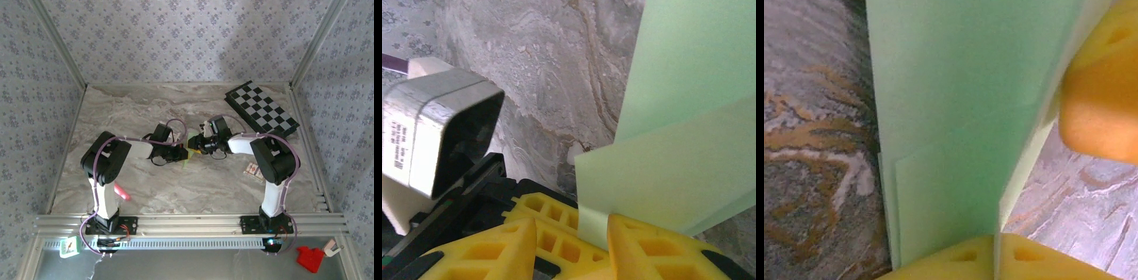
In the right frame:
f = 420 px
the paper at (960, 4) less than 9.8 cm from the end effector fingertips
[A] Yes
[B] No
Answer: A
